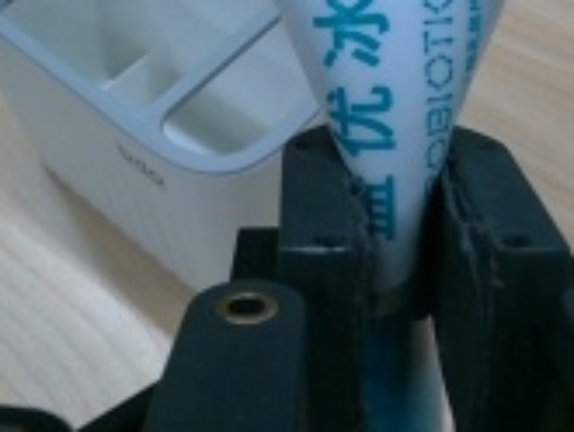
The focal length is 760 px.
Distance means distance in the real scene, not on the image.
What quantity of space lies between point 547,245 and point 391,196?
0.02m

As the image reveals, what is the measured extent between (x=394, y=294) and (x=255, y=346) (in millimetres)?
34

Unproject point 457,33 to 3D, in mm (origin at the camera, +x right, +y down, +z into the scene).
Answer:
(18, -20, 79)

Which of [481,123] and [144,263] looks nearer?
[144,263]

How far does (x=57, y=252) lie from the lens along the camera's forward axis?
330 mm

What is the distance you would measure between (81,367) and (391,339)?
229mm

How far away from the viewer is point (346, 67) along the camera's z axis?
0.08 meters

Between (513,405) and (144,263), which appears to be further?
(144,263)

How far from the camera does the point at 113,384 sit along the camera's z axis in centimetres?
30.0

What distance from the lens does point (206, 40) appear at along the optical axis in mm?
303

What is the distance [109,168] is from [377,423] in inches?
7.35

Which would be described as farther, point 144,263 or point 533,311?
point 144,263

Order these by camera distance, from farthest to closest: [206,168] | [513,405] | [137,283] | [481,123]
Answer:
[481,123] > [137,283] > [206,168] > [513,405]

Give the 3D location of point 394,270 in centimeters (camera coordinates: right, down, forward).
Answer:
(1.4, 0.7, 9.5)

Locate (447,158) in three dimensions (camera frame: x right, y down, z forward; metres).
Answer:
(0.020, -0.007, 0.095)

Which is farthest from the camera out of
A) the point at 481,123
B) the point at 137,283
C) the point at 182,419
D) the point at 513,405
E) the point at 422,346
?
the point at 481,123

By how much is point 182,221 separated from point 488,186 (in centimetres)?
18.0

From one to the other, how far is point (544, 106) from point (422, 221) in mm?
295

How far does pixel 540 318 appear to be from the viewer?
7.7cm

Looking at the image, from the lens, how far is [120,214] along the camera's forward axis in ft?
1.02

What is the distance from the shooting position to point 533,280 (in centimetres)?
7.5

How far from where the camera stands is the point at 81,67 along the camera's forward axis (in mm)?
315

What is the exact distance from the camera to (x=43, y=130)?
0.30 m
